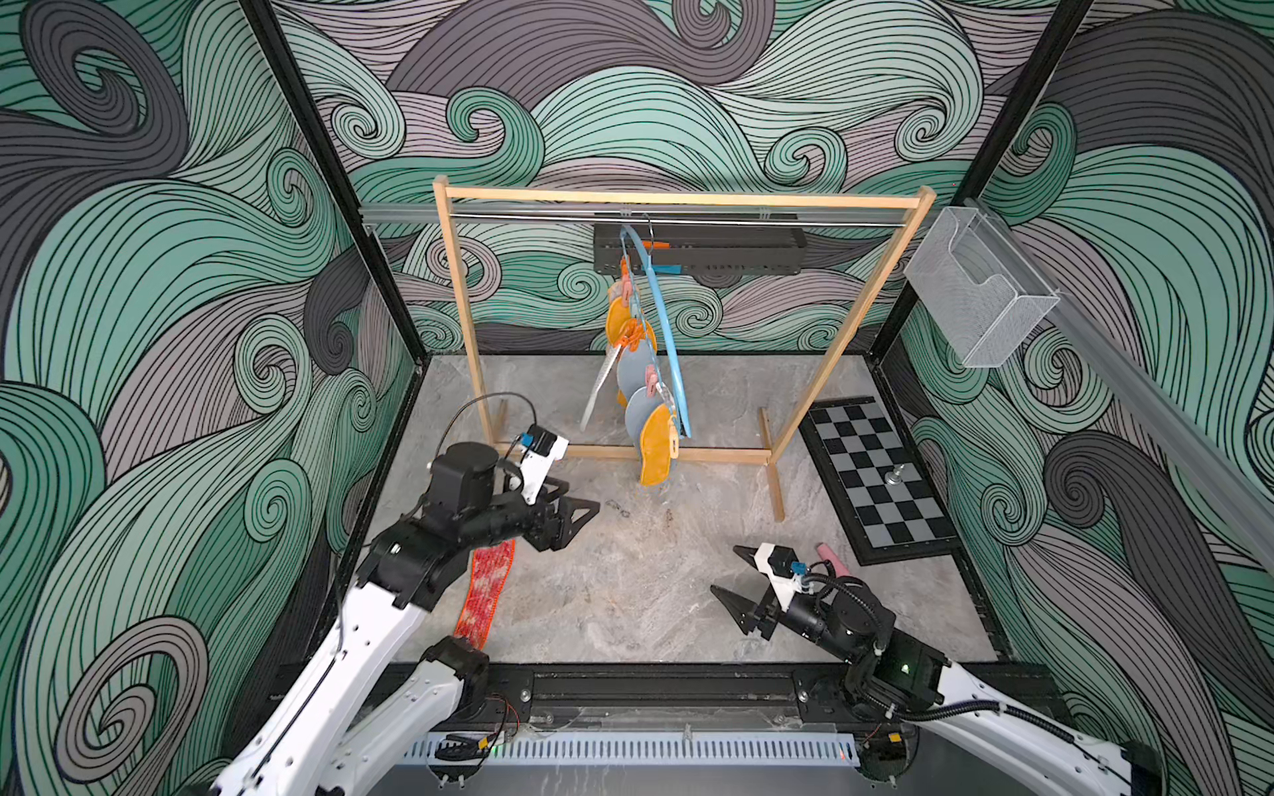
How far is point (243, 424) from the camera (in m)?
0.706
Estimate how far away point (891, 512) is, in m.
0.911
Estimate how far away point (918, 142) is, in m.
0.875
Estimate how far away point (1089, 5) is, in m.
0.704
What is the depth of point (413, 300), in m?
1.160
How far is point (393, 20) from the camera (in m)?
0.750
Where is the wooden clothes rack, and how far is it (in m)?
(770, 452), 0.991 m
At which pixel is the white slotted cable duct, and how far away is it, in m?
(506, 748), 0.711 m
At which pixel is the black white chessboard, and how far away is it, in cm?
(882, 503), 92.5 cm
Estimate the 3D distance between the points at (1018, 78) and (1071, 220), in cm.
27.2
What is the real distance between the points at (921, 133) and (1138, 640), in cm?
84.3
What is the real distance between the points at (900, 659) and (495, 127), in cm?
103.2
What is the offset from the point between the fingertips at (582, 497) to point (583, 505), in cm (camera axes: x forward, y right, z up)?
-5.5, 0.6, 0.1
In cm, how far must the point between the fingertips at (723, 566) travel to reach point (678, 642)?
17.2
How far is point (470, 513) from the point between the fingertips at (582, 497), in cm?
18.0
